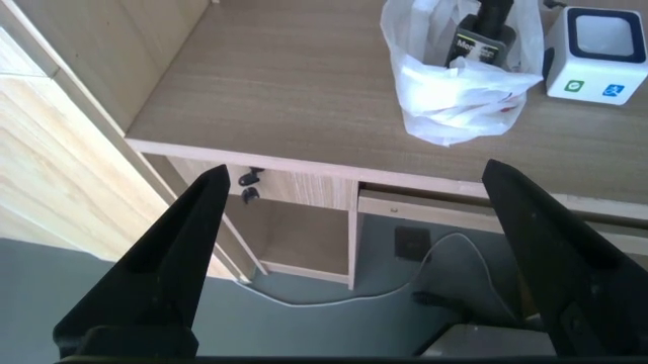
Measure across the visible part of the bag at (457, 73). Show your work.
Actual span ≈ 17.3 cm
Opposite edges: (394, 73), (541, 73)
Apparent span = 541 - 394 = 147 px
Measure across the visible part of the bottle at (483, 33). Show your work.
Actual span ≈ 5.8 cm
Opposite edges: (456, 33), (514, 33)
Apparent span = 514 - 456 = 58 px
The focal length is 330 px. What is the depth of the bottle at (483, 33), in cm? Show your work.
Distance from the camera = focal length × actual span / apparent span = 330 × 5.8 / 58 = 33.0 cm
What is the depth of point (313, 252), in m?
0.892
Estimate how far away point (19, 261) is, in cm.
101.7
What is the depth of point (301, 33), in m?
0.513
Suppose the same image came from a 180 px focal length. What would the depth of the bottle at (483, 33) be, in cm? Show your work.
Distance from the camera = focal length × actual span / apparent span = 180 × 5.8 / 58 = 18.0 cm
